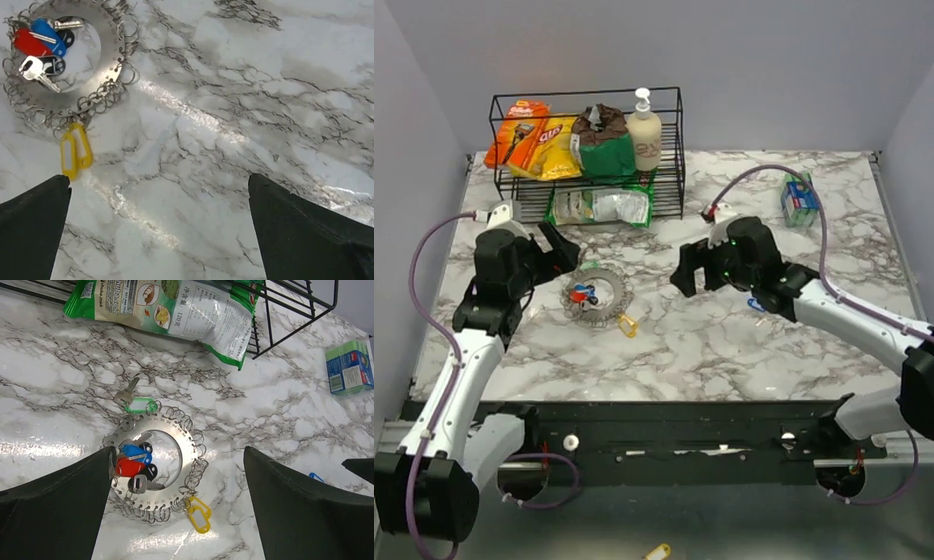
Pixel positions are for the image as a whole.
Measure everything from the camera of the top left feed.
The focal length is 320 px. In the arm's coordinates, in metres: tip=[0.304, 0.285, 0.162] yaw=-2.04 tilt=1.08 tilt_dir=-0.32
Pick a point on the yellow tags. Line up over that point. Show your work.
Yellow tags: at (75, 151)
Where the gripper would land: (207, 190)
Gap right in the image ≈ -0.134 m
Gap up in the image ≈ 0.042 m
Image right, in the arm's axes = (cos(yaw), sin(yaw)) = (cos(-2.04), sin(-2.04)) = (-0.452, -0.892)
Image up, in the arm's axes = (-sin(yaw), cos(yaw)) = (0.892, -0.452)
Move = gap right * image right + gap up * image up = -0.134 * (-0.452, -0.892) + 0.042 * (0.892, -0.452) = (0.098, 0.101) m
Goal = tip + move = (0.304, 0.285) + (0.098, 0.101) = (0.402, 0.386) m
Distance to move = sqrt(0.098^2 + 0.101^2) = 0.141 m
Lined up to begin with (within 0.02 m)? 0.141 >= 0.02, so no
